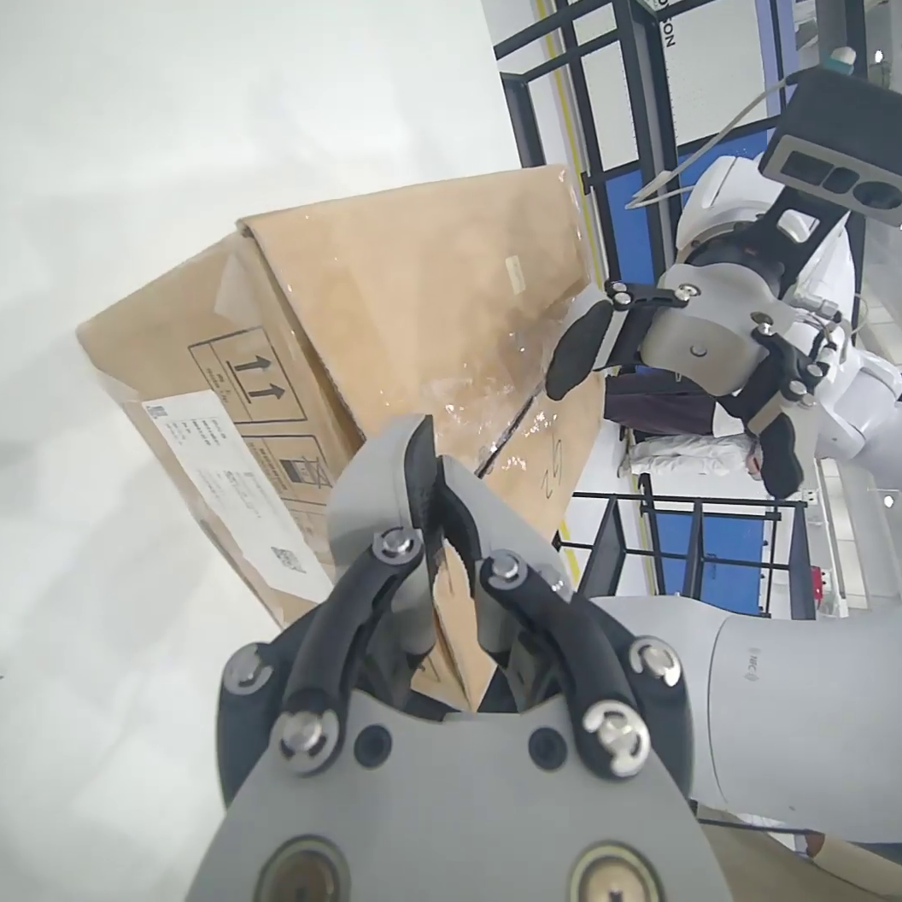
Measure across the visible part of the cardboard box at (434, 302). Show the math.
Actual size ≈ 32.6 cm
Opposite edges: (174, 481), (577, 206)
Size in pixels = √((577 − 174)² + (481 − 206)²) = 488 px
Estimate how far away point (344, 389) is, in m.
0.133
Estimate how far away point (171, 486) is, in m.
0.233
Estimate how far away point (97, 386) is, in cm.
20.1
